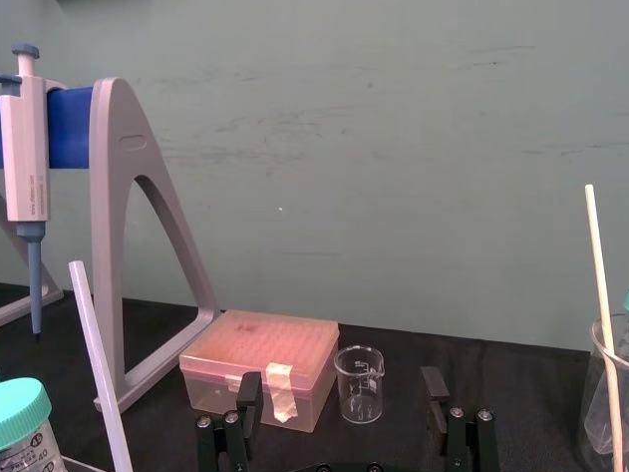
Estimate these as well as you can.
**Is the point at column 541, row 378 more remote from the camera than the point at column 408, row 63?**
no

**Which has the lower depth value, the point at column 55, row 233 or the point at column 429, row 437?**
the point at column 429, row 437

**What's the camera depth reading for the point at column 515, row 26 in metres? No need to be exact.**
0.54 m

**What depth does the camera see the point at column 320, row 253 at in metres? No need to be exact.**
0.75 m

**Report the depth value at the point at column 277, row 260. Report lengths in metres. No need to be exact.**
0.78 m

